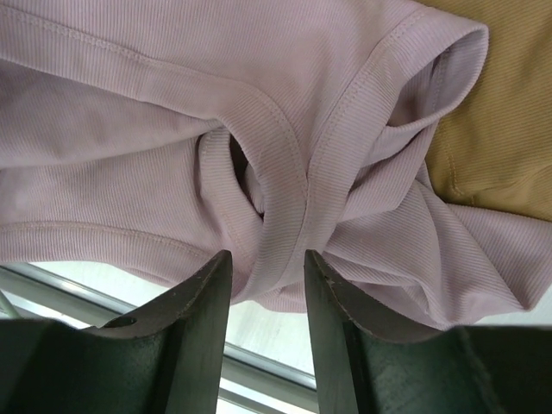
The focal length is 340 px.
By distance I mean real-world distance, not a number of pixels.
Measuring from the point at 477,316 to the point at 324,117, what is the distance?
0.408 feet

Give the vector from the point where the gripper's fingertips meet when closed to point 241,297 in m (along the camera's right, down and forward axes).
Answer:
(-0.014, 0.024, 0.021)

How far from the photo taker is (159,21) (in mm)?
174

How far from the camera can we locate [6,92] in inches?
6.55

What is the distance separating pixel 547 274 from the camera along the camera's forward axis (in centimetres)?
15.9

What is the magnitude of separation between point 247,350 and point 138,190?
13.9 centimetres

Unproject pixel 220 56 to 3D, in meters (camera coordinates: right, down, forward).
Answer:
(-0.028, -0.077, 0.168)

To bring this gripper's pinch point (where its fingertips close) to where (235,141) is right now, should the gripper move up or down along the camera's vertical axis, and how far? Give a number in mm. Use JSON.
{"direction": "up", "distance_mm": 54}

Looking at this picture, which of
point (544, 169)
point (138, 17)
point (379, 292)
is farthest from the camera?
point (379, 292)

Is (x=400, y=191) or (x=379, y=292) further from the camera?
(x=379, y=292)

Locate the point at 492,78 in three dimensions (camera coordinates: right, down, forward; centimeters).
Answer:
(10.3, -6.3, 16.0)

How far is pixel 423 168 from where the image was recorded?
0.616 feet

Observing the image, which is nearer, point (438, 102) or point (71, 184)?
point (438, 102)

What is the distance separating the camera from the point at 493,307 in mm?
163

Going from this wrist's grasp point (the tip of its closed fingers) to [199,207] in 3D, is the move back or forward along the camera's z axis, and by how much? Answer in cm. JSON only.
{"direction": "forward", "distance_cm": 3.9}

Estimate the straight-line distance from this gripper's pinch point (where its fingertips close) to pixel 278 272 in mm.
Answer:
21

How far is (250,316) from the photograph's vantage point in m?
0.237

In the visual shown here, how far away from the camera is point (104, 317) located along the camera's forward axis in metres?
0.255

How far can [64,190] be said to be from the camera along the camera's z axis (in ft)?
0.637

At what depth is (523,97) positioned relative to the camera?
15.1 cm

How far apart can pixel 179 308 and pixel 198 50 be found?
0.454 feet

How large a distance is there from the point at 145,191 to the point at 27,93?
74 mm

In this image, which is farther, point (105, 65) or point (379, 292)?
point (379, 292)

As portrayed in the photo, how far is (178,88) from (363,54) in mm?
91

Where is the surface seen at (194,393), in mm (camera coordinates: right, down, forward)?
(-19, 43, 78)

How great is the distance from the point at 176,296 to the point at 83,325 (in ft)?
0.691

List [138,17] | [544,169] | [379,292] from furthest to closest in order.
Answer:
[379,292] → [138,17] → [544,169]
